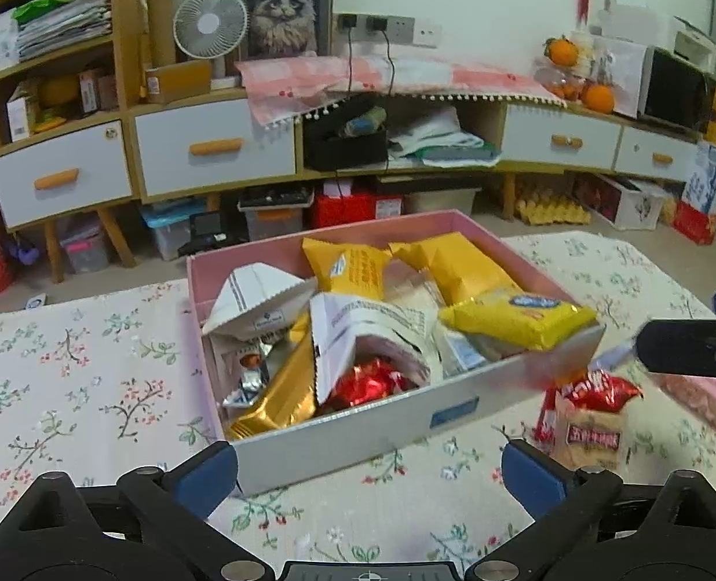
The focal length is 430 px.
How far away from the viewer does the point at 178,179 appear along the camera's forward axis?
92.0 centimetres

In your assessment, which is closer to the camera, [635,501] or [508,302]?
[635,501]

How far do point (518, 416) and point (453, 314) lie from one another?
0.261ft

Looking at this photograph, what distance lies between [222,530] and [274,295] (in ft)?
0.468

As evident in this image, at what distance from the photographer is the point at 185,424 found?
0.246 metres

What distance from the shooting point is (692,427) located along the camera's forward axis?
0.769 feet

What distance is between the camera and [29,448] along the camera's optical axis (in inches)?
8.52

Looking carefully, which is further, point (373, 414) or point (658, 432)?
point (658, 432)

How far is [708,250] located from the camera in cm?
129.1

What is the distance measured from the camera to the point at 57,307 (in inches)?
13.57

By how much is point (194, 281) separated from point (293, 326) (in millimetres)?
97

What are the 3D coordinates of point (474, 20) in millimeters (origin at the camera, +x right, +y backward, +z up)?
(350, -1135, 863)

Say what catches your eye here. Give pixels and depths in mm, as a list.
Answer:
- blue logo (535, 302): 254 mm
- pink packet (705, 405): 239 mm
- pink box (346, 445): 210 mm

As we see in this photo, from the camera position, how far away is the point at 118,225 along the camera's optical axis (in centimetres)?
96.6

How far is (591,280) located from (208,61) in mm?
904

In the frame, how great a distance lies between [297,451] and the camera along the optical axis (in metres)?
0.196

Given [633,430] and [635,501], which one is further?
[633,430]

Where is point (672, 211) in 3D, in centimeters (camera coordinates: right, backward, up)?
(123.7, -137.2, 35.6)
